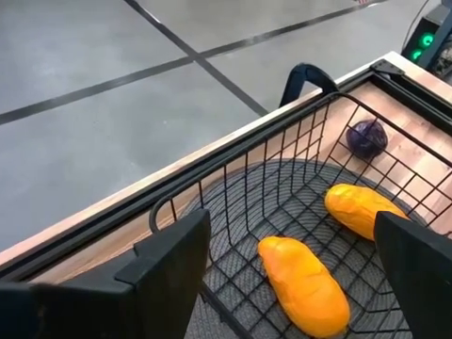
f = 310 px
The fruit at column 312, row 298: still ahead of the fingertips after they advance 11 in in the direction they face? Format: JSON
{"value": false}
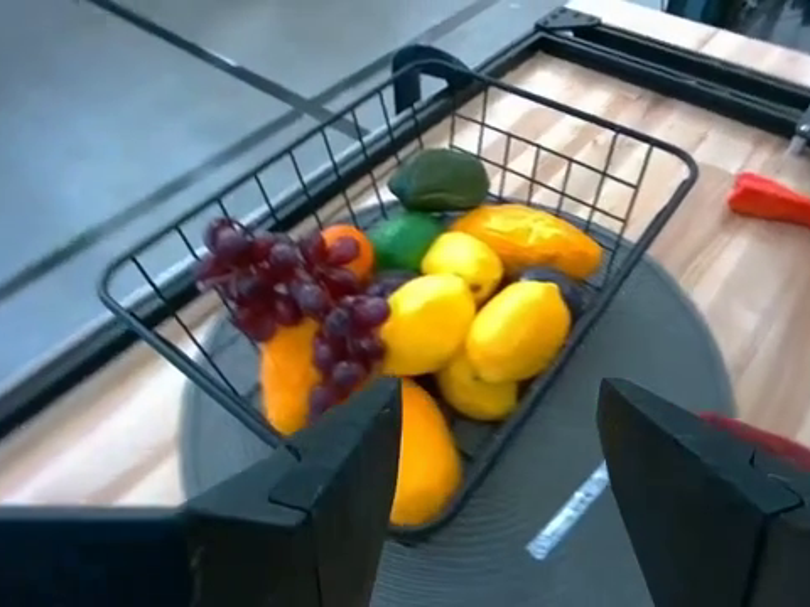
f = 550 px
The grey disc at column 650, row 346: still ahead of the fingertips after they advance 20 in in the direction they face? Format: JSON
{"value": false}
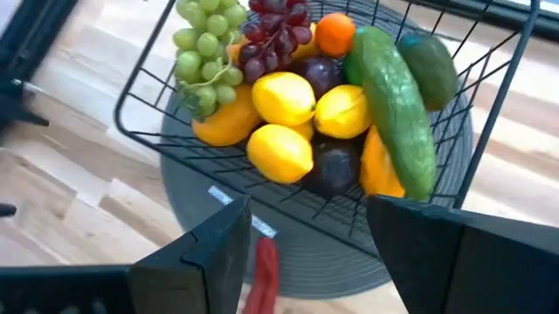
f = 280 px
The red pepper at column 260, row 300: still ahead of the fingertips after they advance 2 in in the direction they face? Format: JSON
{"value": true}
